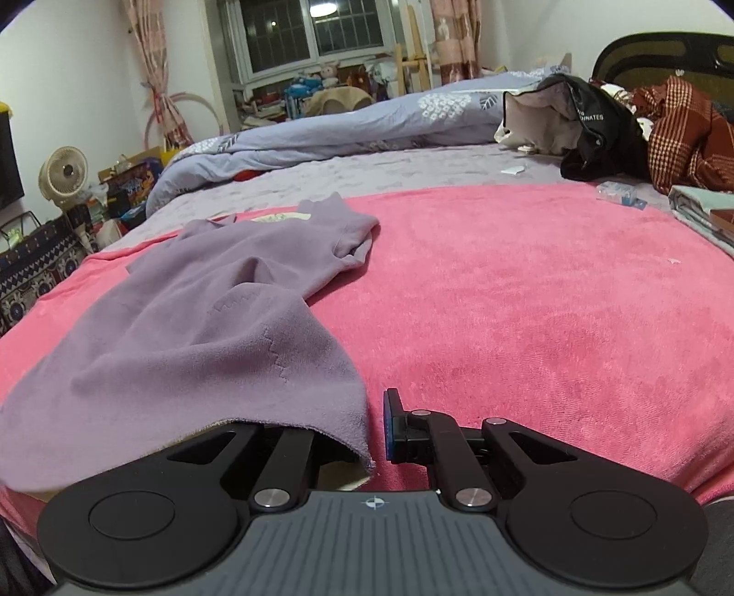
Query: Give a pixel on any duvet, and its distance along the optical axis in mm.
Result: <321, 124>, 989 mm
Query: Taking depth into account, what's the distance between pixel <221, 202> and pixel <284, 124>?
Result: 452 mm
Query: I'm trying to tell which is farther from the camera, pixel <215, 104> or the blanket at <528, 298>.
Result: Pixel <215, 104>
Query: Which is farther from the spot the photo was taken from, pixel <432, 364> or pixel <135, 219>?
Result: Pixel <135, 219>
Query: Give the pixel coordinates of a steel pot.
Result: Not in the image
